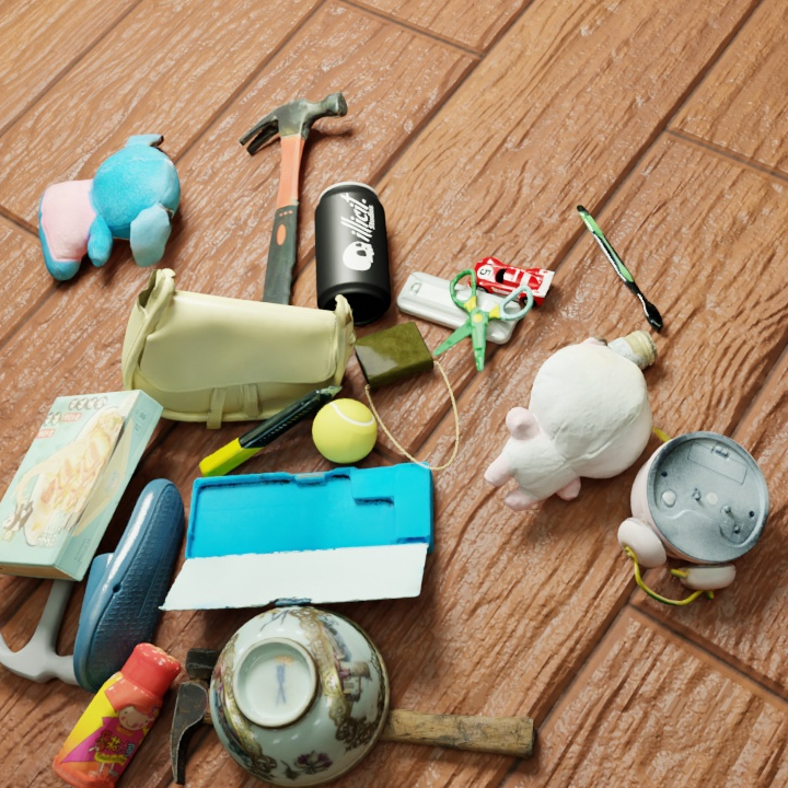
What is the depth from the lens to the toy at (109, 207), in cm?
119.9
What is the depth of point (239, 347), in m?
0.98
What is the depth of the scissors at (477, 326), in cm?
105.1
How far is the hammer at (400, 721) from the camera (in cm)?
90.1
